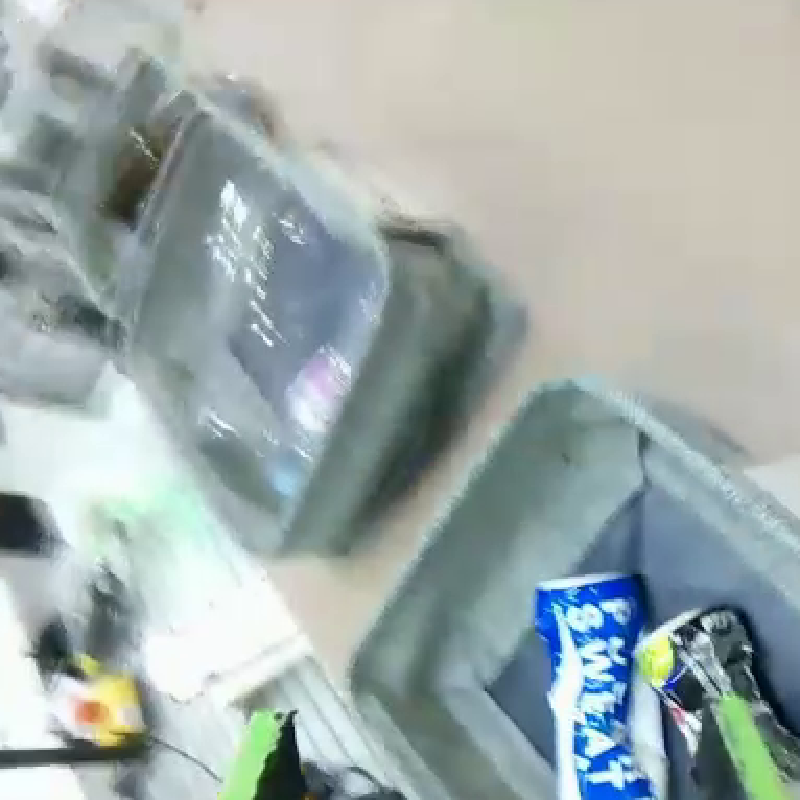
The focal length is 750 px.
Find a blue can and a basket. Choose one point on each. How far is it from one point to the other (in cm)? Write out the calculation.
Blue can: at (600, 702), depth ≈ 34.6 cm
Basket: at (445, 596), depth ≈ 41.6 cm
Gap in the image plane ≈ 8.8 cm
Depth gap = 41.6 - 34.6 = 7.0 cm
Distance = √(gap in the image plane² + depth gap²) = √(8.8² + 7.0²) = 11.2 cm
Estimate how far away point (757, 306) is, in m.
0.37
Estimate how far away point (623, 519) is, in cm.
39.5
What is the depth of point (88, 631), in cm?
96.7
